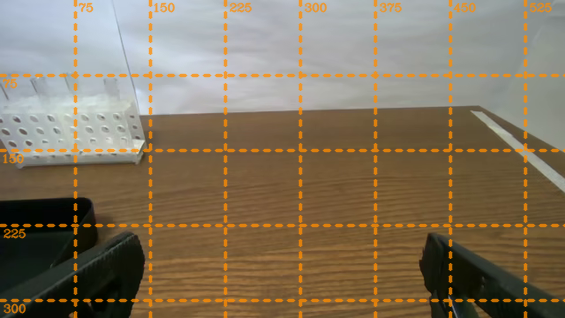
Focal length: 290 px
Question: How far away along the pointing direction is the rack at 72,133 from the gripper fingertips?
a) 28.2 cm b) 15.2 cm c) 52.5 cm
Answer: a

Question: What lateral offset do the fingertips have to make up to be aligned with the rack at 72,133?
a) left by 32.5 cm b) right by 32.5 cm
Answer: a

